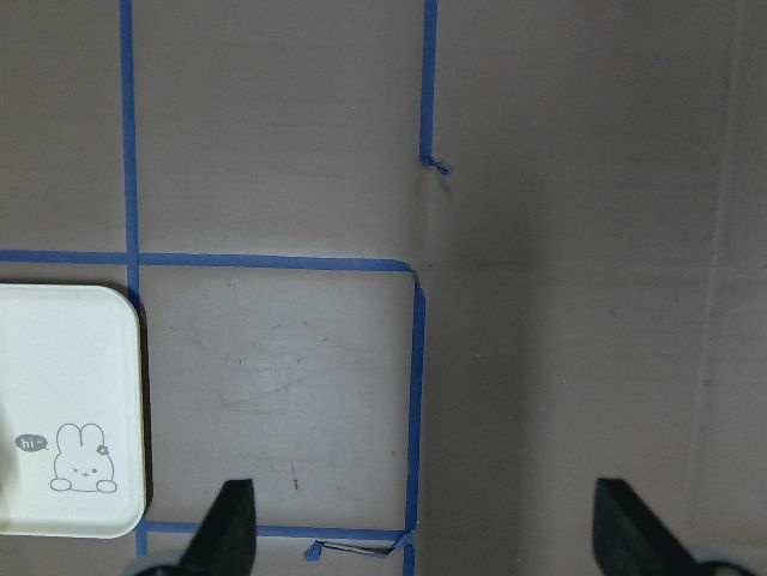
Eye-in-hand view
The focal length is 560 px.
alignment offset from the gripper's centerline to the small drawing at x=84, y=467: Left 280mm, down 134mm
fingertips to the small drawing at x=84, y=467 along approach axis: 311mm
